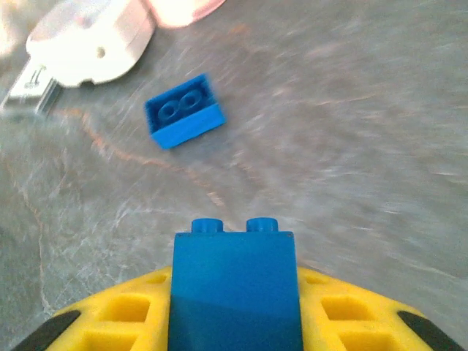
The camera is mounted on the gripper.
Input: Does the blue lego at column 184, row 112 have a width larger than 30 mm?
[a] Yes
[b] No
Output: [a]
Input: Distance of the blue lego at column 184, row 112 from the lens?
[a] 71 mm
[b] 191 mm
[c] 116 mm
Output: [b]
